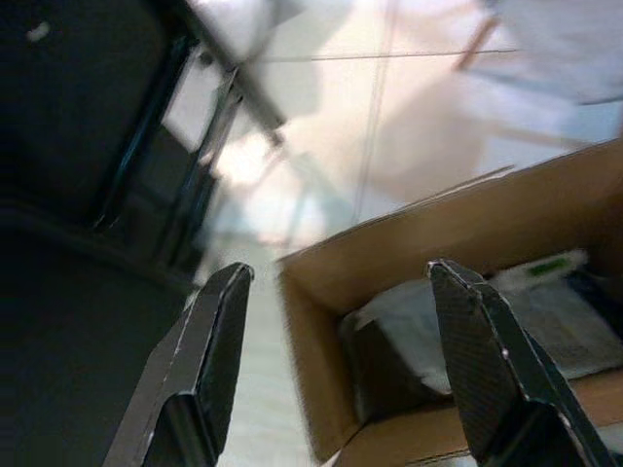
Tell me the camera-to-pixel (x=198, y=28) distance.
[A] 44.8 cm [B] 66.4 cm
[B] 66.4 cm
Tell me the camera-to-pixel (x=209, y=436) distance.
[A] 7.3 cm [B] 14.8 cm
[A] 7.3 cm
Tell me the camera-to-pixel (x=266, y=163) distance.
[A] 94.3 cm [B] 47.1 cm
[A] 94.3 cm
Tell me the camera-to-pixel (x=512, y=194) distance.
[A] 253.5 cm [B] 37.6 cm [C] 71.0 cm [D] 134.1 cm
[B] 37.6 cm
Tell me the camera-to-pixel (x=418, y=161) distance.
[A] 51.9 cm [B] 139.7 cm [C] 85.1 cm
[C] 85.1 cm
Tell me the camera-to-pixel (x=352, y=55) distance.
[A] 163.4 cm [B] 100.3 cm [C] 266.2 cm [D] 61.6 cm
[B] 100.3 cm
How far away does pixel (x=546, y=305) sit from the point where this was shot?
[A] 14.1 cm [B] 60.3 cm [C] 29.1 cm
[B] 60.3 cm
